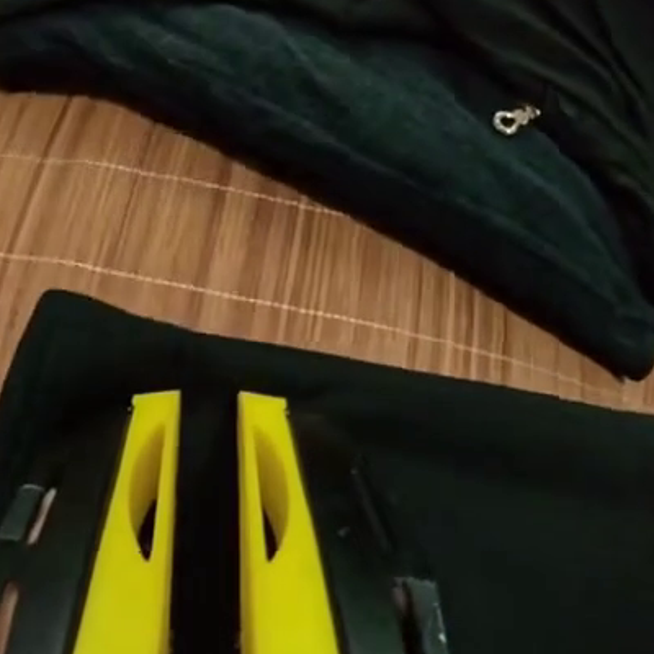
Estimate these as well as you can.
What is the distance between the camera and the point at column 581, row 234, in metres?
approximately 0.277 metres

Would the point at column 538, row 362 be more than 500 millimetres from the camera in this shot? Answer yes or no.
no

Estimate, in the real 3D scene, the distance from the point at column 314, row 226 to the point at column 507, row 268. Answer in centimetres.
approximately 11.2 centimetres

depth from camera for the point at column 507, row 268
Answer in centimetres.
approximately 26.5 centimetres

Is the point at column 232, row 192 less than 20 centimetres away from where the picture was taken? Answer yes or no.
no

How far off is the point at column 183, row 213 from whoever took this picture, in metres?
approximately 0.231 metres

